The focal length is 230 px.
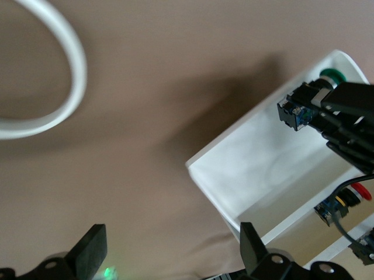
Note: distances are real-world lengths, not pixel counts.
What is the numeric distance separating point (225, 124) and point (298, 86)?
13.8 cm

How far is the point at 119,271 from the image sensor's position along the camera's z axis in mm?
528

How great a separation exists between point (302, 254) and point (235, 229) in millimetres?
107

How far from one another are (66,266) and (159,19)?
270 mm

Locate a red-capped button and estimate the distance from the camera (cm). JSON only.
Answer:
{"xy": [357, 192], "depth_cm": 34.3}

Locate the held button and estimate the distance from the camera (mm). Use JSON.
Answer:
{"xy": [307, 108], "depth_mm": 270}

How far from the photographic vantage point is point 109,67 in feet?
0.93

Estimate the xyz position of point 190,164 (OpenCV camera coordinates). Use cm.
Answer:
(0.2, 3.1, 32.0)

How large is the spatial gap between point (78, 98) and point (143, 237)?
1.119 feet

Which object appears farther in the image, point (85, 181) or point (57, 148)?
point (85, 181)

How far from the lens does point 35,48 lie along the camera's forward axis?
0.24 meters

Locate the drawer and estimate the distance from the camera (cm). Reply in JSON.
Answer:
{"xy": [245, 169], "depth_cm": 37.4}

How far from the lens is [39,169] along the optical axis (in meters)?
0.32

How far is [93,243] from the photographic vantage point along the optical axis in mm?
130

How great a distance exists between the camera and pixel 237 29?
0.32 metres

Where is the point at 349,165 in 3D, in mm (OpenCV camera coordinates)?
(260, 37, 364)

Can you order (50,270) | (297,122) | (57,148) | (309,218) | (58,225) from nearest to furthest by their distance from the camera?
(50,270) < (297,122) < (57,148) < (309,218) < (58,225)

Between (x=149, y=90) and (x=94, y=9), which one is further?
(x=149, y=90)

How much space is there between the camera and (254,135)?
13.57 inches

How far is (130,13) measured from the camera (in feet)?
0.85
